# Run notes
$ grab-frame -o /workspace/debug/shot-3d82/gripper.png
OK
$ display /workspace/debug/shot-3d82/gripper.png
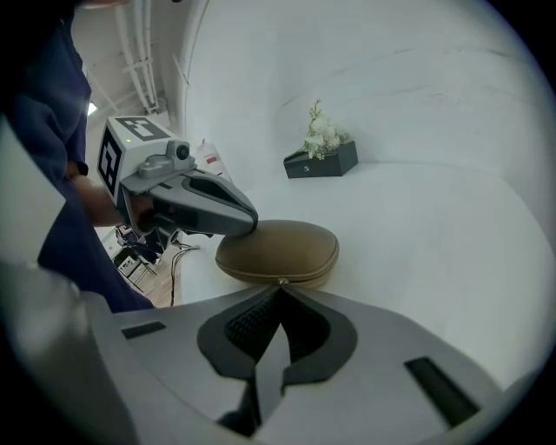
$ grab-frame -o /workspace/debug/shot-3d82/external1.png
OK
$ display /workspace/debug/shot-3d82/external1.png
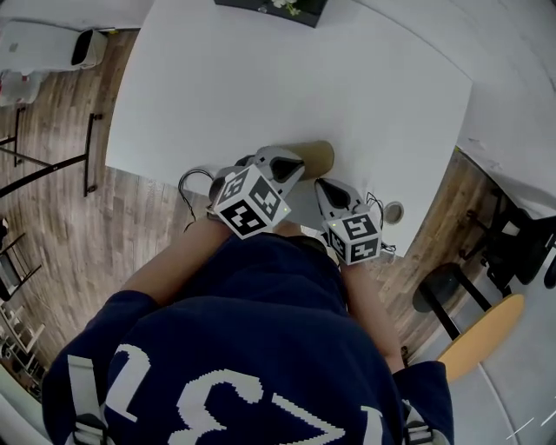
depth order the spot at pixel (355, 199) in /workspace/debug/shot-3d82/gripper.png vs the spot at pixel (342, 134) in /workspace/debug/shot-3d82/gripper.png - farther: spot at pixel (342, 134) in /workspace/debug/shot-3d82/gripper.png
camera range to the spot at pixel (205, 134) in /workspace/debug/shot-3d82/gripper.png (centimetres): 143.4
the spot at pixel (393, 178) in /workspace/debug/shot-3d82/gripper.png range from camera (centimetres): 25.0
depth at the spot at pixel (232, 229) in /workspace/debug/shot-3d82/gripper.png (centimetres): 11.9
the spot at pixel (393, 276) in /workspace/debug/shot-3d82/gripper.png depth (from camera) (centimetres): 10.4
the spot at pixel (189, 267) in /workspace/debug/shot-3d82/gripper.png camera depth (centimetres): 24.9
